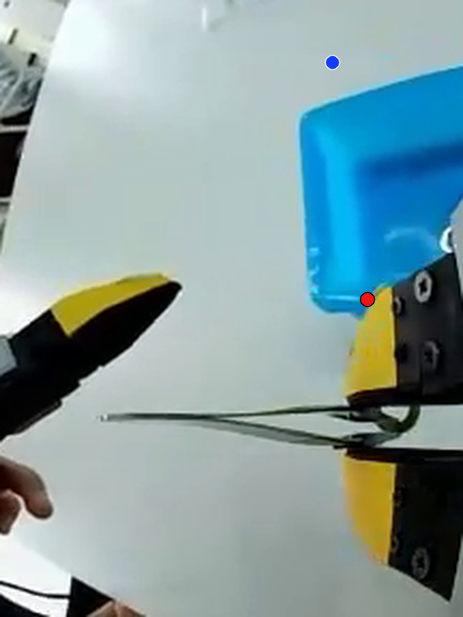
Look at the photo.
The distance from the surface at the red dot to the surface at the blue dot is 22cm.
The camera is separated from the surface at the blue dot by 31cm.
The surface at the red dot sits 20cm from the camera.
